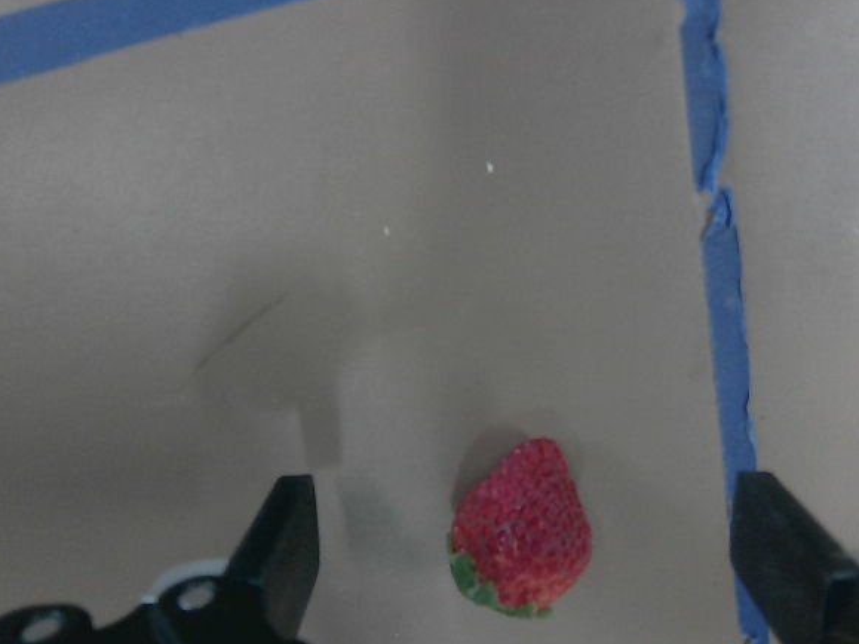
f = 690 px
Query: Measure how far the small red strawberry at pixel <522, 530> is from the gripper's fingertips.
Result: 1.0 cm
